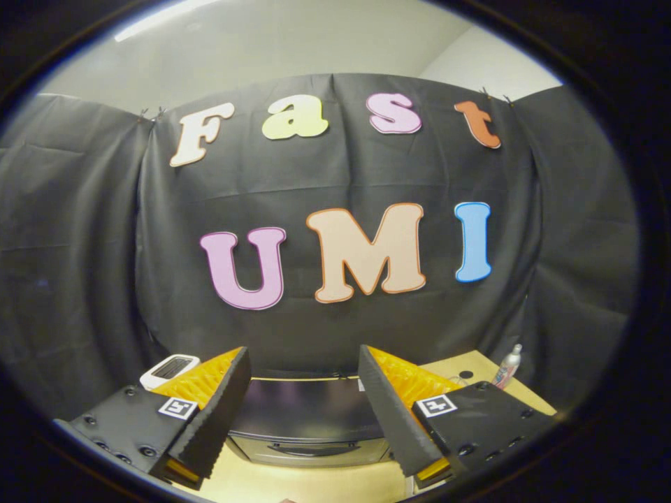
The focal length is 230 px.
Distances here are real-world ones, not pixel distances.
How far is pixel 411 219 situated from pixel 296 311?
491 millimetres

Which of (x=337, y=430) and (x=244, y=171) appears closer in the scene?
(x=337, y=430)

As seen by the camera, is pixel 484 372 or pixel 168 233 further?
pixel 168 233

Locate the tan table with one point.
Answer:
(305, 483)

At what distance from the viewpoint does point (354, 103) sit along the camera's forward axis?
2.211ft

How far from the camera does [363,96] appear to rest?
67.3 centimetres

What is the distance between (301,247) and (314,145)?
38.7 centimetres

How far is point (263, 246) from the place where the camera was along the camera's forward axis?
67.8 cm

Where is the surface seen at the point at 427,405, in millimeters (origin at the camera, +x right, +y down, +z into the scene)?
(37, 65, 62)

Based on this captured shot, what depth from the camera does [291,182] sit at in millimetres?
675

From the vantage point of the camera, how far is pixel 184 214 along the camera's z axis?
2.228ft

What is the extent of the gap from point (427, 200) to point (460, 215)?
5.38 inches

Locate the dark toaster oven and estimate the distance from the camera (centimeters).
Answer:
(305, 419), 41.7 centimeters

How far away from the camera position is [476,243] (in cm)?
70.1

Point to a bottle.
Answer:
(508, 366)

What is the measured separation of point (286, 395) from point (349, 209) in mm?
671

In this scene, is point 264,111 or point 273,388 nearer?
point 273,388

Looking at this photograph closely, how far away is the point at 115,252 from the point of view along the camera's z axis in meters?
0.56

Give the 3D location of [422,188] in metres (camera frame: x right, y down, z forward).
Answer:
(0.288, -0.237, 0.688)

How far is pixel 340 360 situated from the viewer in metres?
0.71
